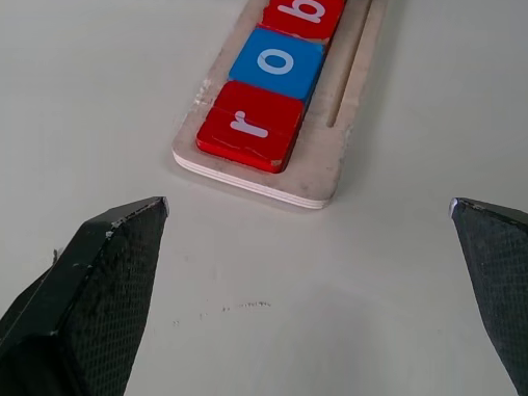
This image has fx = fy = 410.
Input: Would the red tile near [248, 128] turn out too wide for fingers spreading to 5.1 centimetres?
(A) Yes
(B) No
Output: B
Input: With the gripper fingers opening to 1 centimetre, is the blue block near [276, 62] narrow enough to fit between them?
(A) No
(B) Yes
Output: A
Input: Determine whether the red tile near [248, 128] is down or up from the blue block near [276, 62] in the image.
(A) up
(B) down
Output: B
